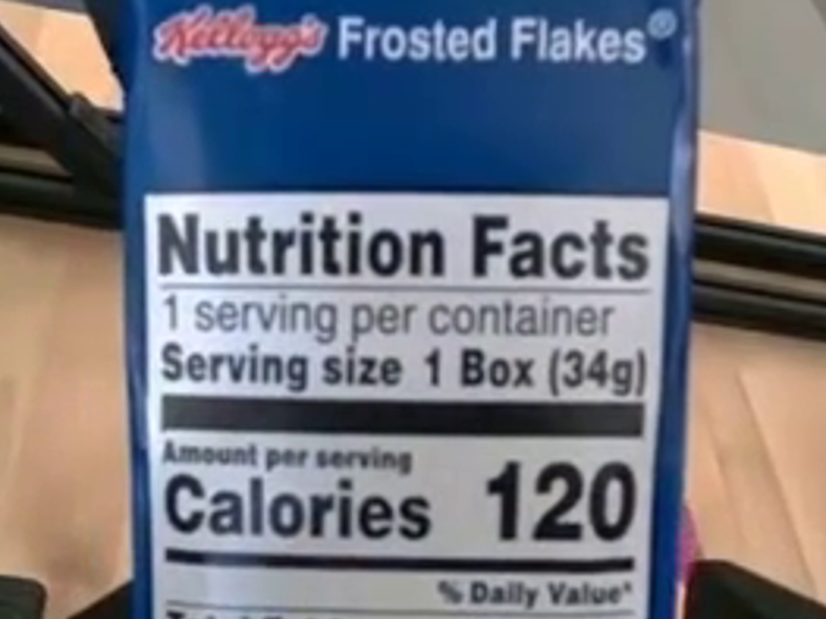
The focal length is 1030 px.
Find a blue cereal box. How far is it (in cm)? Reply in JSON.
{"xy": [413, 48], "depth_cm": 6.6}
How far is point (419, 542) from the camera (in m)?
0.07
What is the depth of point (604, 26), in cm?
6.6
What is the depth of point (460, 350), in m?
0.07
